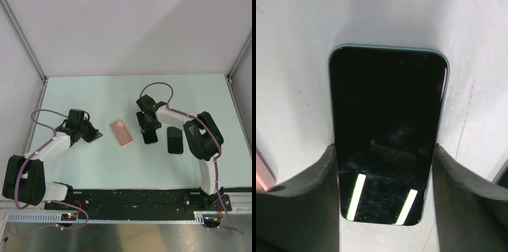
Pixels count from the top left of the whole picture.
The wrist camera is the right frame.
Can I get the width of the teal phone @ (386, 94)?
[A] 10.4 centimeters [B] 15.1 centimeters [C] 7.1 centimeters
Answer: C
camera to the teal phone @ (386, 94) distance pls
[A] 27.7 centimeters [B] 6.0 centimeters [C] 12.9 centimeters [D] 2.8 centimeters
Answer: C
